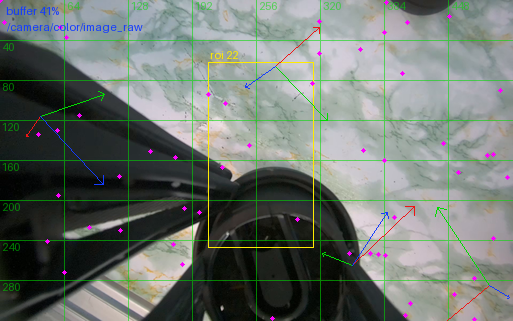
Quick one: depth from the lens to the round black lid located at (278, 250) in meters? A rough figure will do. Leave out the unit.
0.08

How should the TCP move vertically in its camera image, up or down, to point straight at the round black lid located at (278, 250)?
up

